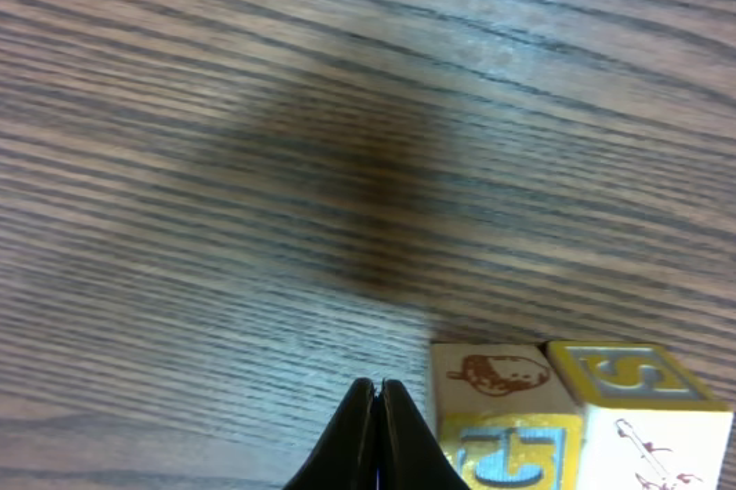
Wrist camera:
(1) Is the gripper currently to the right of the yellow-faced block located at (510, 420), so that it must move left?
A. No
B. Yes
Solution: A. No
